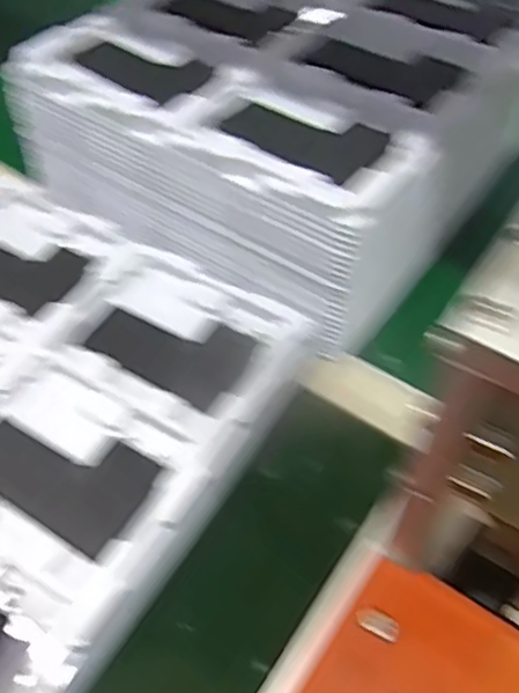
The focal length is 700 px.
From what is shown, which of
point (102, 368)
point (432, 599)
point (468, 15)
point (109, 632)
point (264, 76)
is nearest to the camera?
point (432, 599)

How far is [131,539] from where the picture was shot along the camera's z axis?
35.6cm

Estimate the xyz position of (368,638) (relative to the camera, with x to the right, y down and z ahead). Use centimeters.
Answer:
(3.9, 10.4, 25.6)

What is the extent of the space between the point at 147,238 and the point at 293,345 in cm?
13.5

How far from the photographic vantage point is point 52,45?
478 mm

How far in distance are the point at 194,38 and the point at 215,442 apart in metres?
0.304

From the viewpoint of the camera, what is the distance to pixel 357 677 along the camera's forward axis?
250mm

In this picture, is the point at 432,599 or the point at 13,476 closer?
the point at 432,599

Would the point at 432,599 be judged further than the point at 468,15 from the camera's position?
No

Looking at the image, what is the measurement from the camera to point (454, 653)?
251mm

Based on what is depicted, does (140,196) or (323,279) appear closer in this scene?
(323,279)

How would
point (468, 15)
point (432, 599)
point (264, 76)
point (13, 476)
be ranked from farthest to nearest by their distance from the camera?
point (468, 15)
point (264, 76)
point (13, 476)
point (432, 599)

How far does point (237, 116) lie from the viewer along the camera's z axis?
0.441m

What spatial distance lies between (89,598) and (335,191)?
24.5cm

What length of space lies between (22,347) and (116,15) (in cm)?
26.8

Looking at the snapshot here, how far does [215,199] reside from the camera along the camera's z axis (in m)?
0.428

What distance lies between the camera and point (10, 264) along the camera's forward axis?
0.687 m

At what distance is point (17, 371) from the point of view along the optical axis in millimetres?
419

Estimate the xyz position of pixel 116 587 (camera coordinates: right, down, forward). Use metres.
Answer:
(-0.069, 0.115, 0.340)

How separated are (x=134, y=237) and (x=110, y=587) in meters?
0.241

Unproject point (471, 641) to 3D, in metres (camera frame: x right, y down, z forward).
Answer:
(0.074, 0.103, 0.252)

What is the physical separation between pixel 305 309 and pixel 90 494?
0.544 ft

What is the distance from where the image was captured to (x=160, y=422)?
0.405 m
